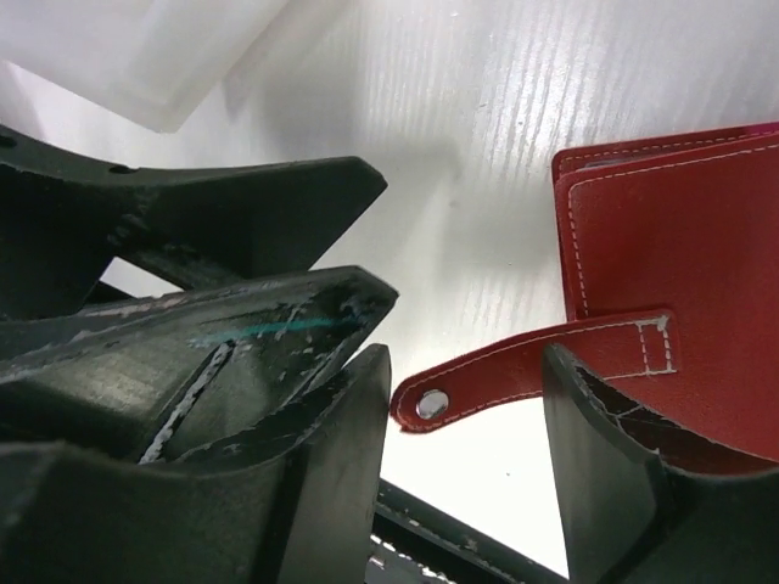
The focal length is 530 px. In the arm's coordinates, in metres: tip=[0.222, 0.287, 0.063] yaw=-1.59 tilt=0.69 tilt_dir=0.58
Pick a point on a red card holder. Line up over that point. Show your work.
Red card holder: at (696, 212)
Spot straight below the gripper: (472, 345)
Gap right in the picture ~ 0.054 m
Gap up in the picture ~ 0.039 m
Picture right, in the arm's axes = (cos(yaw), sin(yaw)) = (cos(-1.59), sin(-1.59)) = (-0.019, -1.000)
Picture up, in the arm's axes = (-sin(yaw), cos(yaw)) = (1.000, -0.019)
Move = gap right * picture right + gap up * picture up = 0.054 * (-0.019, -1.000) + 0.039 * (1.000, -0.019) = (0.038, -0.055) m
Goal = tip + move = (0.222, 0.287) + (0.038, -0.055) = (0.260, 0.232) m
Distance to move = sqrt(0.038**2 + (-0.055)**2) = 0.067 m
Lined up before the move (within 0.02 m)? 0.067 >= 0.02, so no
